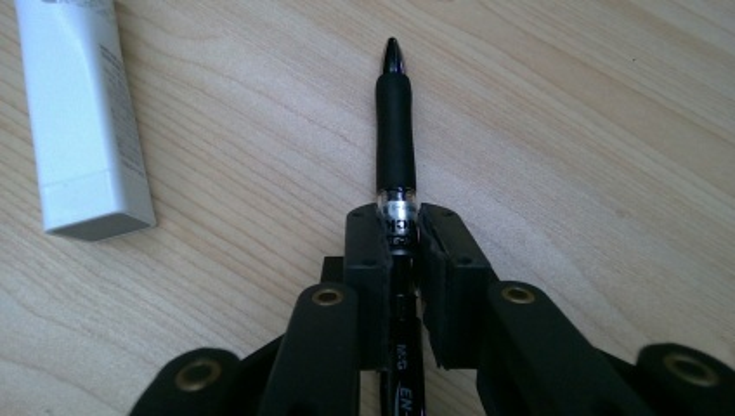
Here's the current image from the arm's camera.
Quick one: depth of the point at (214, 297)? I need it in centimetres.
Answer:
around 10.7 centimeters
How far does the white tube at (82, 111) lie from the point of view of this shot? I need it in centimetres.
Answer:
around 9.9 centimeters
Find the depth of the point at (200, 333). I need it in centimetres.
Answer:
around 10.5 centimeters
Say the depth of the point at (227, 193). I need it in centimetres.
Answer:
around 11.6 centimeters
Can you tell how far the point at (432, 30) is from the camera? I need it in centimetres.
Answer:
around 13.6 centimeters
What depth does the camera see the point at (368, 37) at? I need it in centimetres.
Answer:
around 13.4 centimeters
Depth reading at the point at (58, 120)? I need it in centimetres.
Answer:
around 9.8 centimeters
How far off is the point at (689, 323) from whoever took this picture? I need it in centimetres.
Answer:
around 11.2 centimeters
